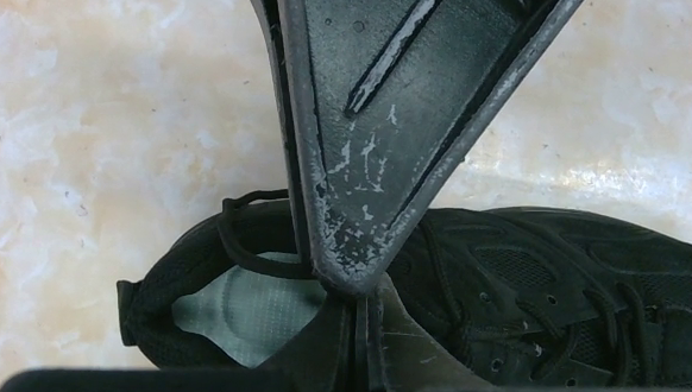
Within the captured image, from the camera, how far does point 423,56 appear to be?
0.107 m

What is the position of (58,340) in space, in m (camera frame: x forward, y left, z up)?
(0.273, 0.152, -0.077)

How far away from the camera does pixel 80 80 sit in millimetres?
302

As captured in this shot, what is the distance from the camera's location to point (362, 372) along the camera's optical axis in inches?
3.19

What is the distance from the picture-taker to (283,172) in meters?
0.280

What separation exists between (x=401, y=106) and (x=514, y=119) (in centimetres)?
18.8

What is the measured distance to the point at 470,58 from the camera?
10.8 cm

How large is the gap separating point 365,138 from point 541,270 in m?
0.115

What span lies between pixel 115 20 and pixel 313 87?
0.829 feet

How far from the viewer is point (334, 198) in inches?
4.05

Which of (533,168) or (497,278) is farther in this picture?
(533,168)

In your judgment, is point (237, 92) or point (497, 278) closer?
point (497, 278)

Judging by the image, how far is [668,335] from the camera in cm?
18.2

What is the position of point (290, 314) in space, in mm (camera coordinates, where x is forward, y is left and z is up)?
(207, 22, -48)

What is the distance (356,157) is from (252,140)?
0.190 metres

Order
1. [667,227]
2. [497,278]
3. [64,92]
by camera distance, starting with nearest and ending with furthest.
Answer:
[497,278], [667,227], [64,92]

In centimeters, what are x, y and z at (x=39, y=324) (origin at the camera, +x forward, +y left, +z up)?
(27.6, 16.4, -6.9)

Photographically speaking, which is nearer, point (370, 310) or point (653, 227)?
point (370, 310)

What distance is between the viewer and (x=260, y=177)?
0.280 m

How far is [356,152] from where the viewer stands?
0.342ft

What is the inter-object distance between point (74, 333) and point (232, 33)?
185 millimetres

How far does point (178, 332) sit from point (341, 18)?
0.106 metres

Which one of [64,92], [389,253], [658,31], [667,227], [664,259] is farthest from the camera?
[64,92]
